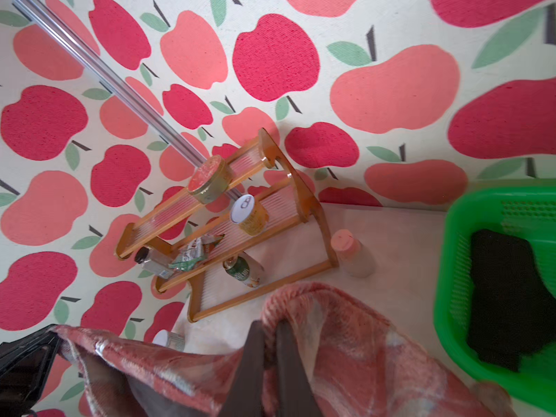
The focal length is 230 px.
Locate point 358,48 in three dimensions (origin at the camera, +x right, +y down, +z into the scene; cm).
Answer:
(11.8, -22.1, 34.7)

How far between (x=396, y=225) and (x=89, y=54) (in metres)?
0.900

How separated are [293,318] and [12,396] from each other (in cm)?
33.0

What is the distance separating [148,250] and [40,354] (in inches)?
16.09

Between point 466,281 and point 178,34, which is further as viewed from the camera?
point 178,34

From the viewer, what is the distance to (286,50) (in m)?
0.395

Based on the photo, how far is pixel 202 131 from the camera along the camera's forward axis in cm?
71.0

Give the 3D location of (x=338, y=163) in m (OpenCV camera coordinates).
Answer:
(0.144, -0.101, 0.566)

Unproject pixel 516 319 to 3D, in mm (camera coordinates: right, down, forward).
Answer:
(315, 137, 332)

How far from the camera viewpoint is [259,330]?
86 mm

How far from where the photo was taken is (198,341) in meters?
0.692

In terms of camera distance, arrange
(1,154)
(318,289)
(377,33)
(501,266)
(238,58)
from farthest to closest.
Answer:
(1,154) > (238,58) > (501,266) > (377,33) > (318,289)

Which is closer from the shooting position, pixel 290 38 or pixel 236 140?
pixel 290 38

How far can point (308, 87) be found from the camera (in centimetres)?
43.5

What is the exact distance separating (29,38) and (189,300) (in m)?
0.774

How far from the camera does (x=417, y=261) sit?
492mm

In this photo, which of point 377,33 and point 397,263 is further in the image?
point 397,263

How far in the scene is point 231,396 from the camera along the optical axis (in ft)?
0.199

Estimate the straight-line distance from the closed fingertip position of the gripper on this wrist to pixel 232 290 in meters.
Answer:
0.653

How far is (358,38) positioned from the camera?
33.6cm

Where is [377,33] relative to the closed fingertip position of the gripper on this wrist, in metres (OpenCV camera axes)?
(0.140, -0.273, 0.227)

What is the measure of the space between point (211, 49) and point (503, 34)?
443 millimetres

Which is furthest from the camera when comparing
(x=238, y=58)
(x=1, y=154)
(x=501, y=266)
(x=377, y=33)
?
(x=1, y=154)

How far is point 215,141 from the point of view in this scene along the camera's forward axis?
72.5 cm

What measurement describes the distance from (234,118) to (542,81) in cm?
53.2

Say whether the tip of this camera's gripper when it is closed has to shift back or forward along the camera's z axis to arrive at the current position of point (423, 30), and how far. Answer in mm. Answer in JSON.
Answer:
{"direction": "forward", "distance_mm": 205}

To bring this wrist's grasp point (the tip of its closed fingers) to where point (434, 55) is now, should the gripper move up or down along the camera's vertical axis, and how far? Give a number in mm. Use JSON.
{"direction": "up", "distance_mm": 239}
